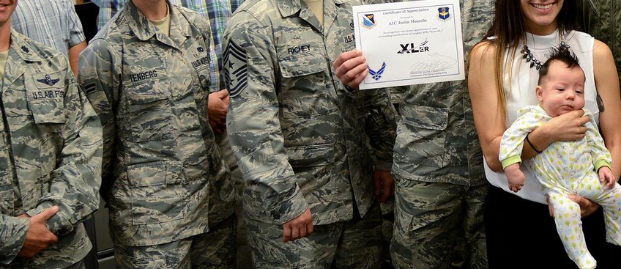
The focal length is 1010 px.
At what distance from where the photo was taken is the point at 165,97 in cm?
295

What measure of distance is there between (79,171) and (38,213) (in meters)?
0.15

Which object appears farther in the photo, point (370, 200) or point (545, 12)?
point (370, 200)

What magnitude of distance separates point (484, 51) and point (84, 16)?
7.14 ft

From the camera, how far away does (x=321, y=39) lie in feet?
9.70

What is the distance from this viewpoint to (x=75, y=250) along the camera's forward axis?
2.80 m

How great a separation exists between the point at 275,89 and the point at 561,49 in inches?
33.1

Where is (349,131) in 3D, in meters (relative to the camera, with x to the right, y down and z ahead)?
(0.12, -0.01, 3.05)

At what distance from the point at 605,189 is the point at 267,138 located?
0.94m

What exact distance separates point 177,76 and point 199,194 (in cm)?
35

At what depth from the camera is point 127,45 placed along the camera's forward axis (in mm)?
2951

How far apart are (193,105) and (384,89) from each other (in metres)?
0.56

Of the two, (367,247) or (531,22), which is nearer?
(531,22)

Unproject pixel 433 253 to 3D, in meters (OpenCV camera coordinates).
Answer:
(0.36, 0.34, 2.92)

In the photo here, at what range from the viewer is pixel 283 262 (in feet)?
9.85

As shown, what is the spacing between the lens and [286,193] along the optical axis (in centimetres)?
285

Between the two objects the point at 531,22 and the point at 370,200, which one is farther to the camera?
the point at 370,200

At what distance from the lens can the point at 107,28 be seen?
9.79 ft

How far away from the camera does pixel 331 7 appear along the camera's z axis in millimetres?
3010

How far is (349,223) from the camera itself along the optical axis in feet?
10.1

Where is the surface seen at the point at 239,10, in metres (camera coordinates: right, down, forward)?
(-0.20, -0.36, 2.97)
